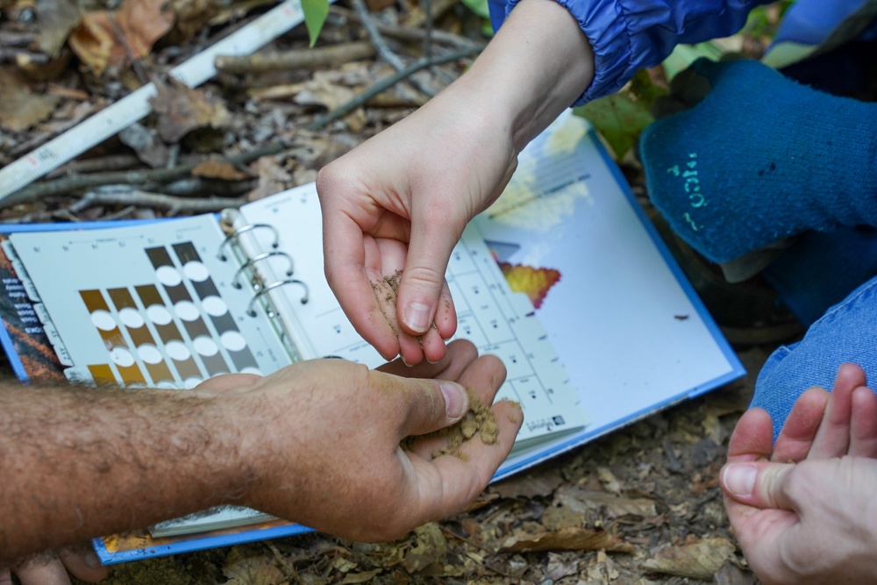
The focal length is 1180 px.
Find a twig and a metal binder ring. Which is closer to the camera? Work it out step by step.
Twig: at (153, 201), depth ≈ 75.8 cm
Metal binder ring: at (274, 286), depth ≈ 64.6 cm
Comparison: 64.6 < 75.8
Closer to the camera: metal binder ring
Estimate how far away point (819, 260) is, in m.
0.678
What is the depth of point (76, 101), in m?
0.839
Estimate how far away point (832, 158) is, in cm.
62.0
